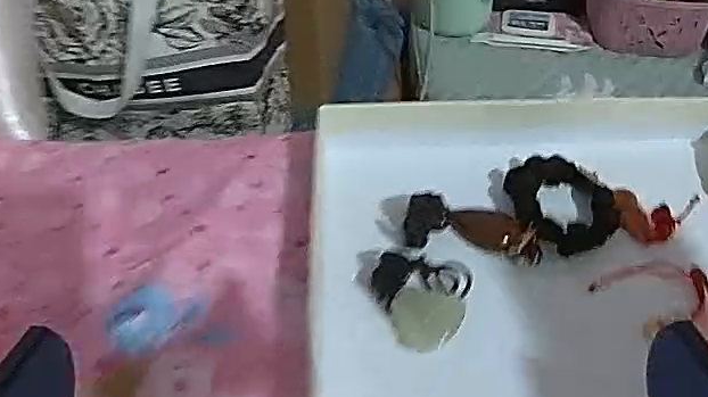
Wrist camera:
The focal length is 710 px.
Would moving the black scrunchie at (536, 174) left or right bring it to the horizontal centre of the image?
Answer:
left
For grasp planning: is the width of the black scrunchie less than 28 mm? (Y/N)
Answer:
N
